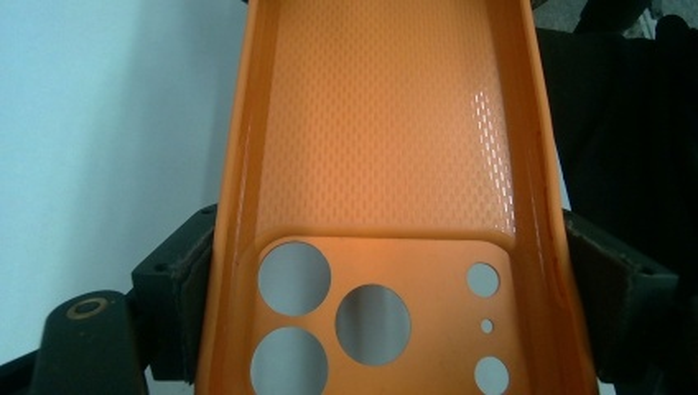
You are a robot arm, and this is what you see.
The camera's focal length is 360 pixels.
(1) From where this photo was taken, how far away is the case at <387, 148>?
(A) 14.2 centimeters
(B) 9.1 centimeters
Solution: B
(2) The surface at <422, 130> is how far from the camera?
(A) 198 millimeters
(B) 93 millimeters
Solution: B
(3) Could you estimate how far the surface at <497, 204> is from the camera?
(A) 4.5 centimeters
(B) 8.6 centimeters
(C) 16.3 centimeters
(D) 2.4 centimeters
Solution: B
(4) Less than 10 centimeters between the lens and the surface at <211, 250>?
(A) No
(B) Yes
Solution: B
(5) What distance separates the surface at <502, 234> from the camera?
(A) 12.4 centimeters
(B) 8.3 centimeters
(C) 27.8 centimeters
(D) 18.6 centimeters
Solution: B
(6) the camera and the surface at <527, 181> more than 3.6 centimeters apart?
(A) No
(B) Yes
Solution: B
